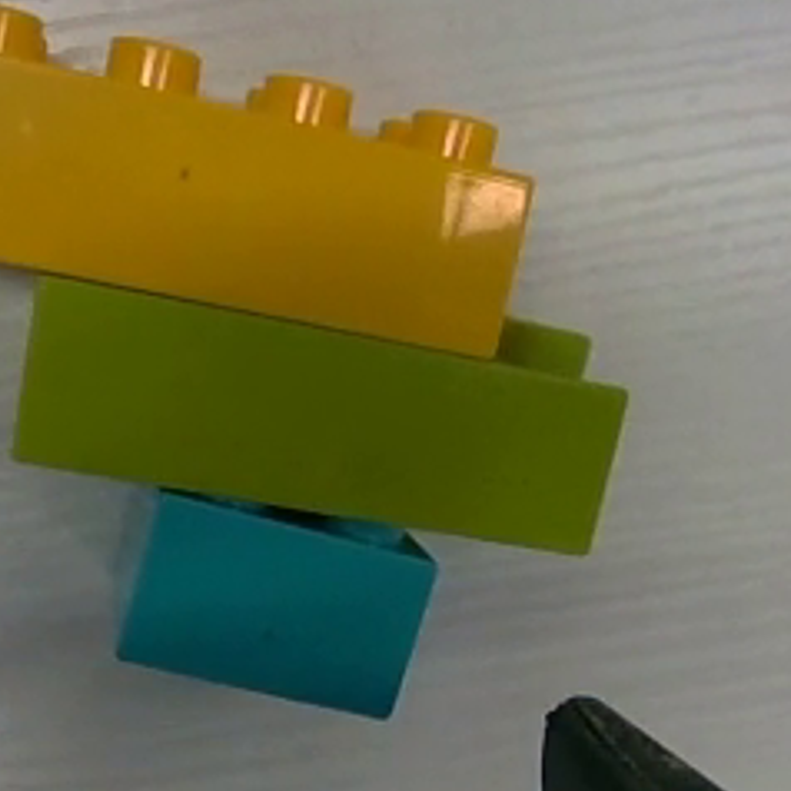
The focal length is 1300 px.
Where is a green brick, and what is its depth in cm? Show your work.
Position in the image: (161, 390)
Edges: (29, 359), (614, 449)
Apparent span = √((614 - 29)² + (449 - 359)²) = 592 px
Physical span ≈ 6.4 cm
Depth = focal length · physical span / apparent span = 1300 · 6.4 / 592 = 14.1 cm
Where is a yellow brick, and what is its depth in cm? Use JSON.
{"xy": [108, 174], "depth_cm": 12.6}
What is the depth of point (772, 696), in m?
0.189
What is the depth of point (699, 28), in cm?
16.2
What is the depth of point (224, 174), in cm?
12.9
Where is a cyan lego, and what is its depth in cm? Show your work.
Position in the image: (250, 596)
Edges: (129, 568), (415, 629)
Apparent span = √((415 - 129)² + (629 - 568)²) = 292 px
Physical span ≈ 3.2 cm
Depth = focal length · physical span / apparent span = 1300 · 3.2 / 292 = 14.2 cm
